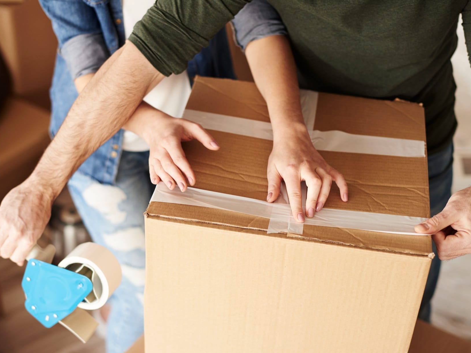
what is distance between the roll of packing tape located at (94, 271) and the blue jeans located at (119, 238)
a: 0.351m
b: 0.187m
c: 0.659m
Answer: a: 0.351m
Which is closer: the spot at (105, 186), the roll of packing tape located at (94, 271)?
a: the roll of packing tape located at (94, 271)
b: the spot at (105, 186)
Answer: a: the roll of packing tape located at (94, 271)
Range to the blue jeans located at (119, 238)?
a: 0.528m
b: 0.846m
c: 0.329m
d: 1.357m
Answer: d: 1.357m
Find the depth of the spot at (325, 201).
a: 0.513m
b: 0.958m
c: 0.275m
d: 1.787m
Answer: b: 0.958m
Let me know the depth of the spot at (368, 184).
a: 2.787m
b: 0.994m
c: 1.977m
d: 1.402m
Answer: b: 0.994m
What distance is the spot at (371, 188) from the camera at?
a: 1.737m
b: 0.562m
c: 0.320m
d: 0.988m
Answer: d: 0.988m
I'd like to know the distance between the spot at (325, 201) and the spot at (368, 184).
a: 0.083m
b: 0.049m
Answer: a: 0.083m
